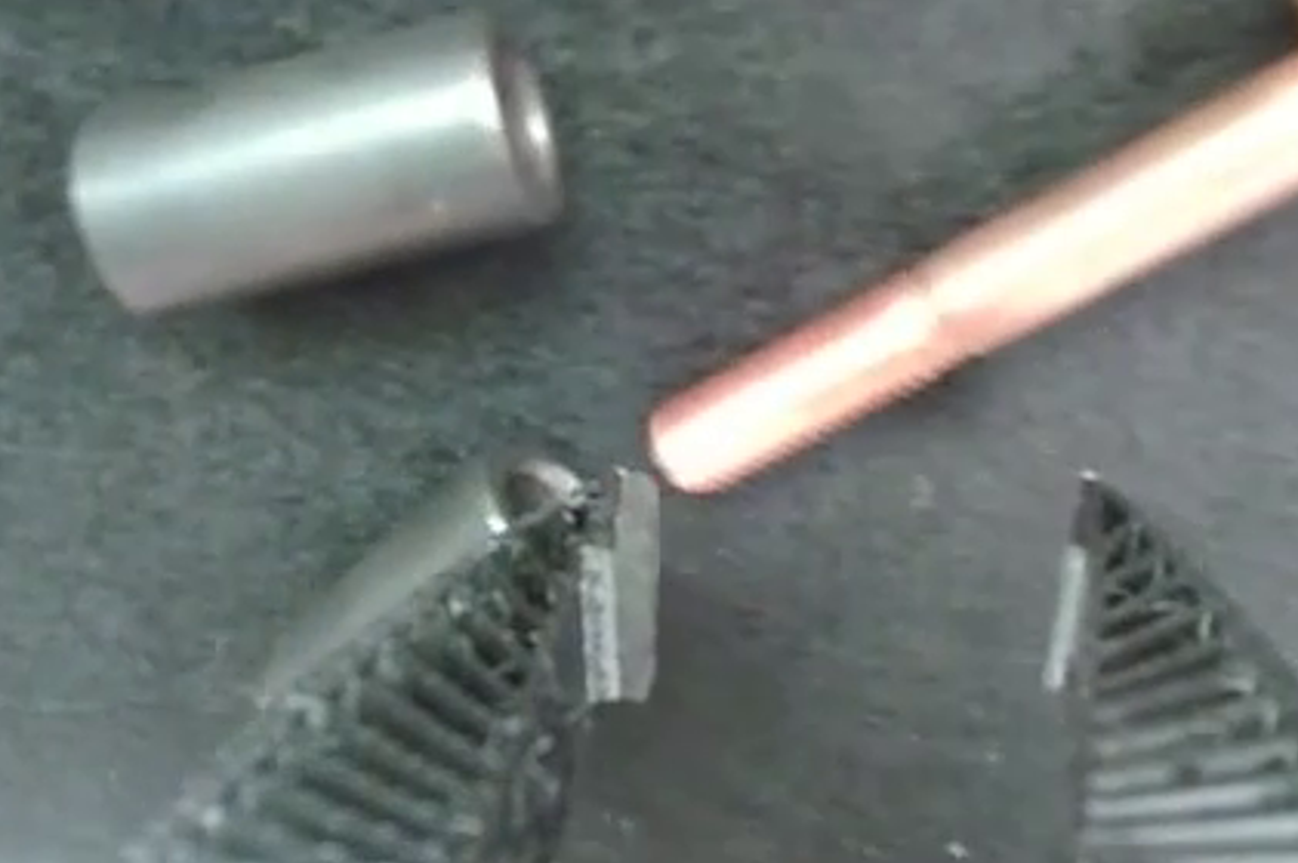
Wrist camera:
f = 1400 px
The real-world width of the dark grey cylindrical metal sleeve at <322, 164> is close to 18 millimetres.
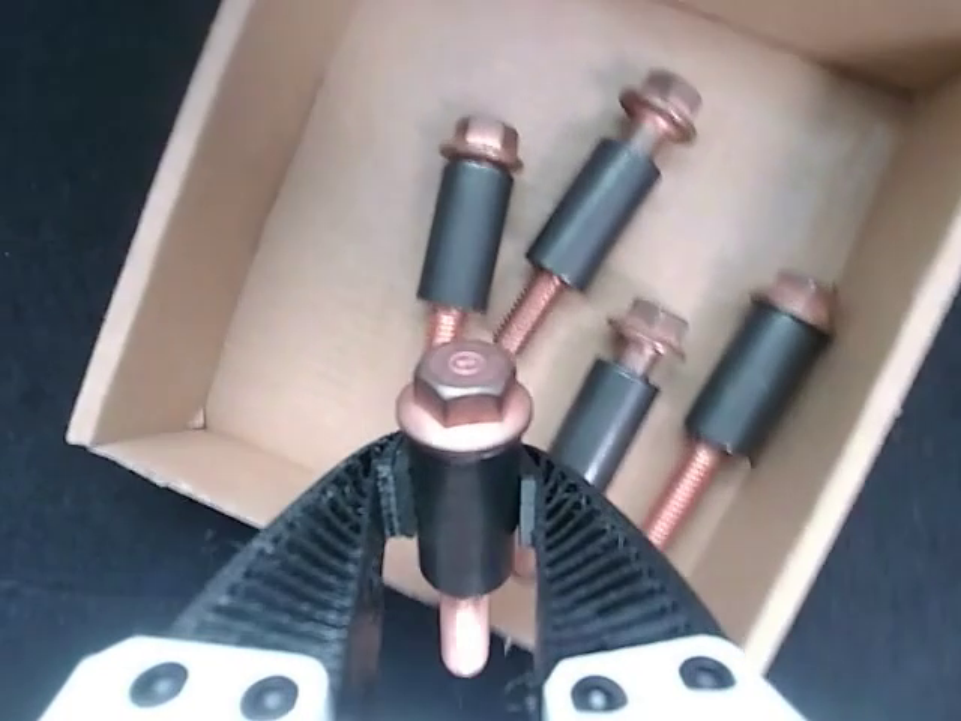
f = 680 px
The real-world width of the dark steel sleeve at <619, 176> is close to 15 millimetres.
